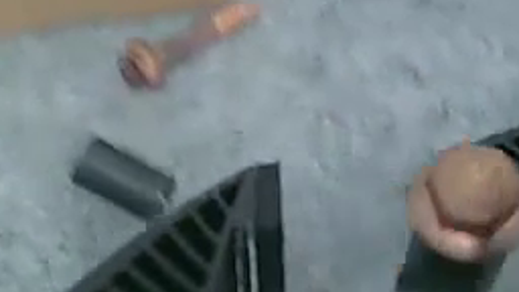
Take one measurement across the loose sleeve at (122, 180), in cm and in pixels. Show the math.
Actual size ≈ 1.5 cm
Opposite edges: (111, 201), (136, 157)
Size in the image = sqrt((136 - 111)^2 + (201 - 157)^2) = 51 px
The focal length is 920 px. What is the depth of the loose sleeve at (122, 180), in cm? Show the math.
Depth = focal length * actual size / size in the image = 920 * 1.5 / 51 = 27.1 cm
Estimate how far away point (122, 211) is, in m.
0.290
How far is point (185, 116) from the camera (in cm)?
31.8
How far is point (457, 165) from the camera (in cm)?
14.4
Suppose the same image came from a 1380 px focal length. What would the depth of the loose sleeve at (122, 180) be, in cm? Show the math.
Depth = focal length * actual size / size in the image = 1380 * 1.5 / 51 = 40.6 cm
